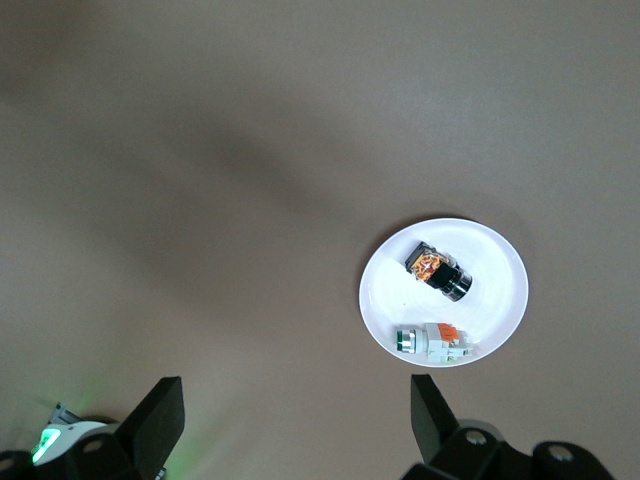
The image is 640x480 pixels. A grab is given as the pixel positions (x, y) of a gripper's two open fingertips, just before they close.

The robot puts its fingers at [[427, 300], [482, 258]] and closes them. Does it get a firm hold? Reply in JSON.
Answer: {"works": true}

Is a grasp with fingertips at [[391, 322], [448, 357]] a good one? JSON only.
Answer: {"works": false, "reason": "slips"}

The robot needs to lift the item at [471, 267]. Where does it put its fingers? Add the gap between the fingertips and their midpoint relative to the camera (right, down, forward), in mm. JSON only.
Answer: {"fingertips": [[403, 366], [438, 312]], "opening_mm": 84, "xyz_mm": [117, 118, 462]}

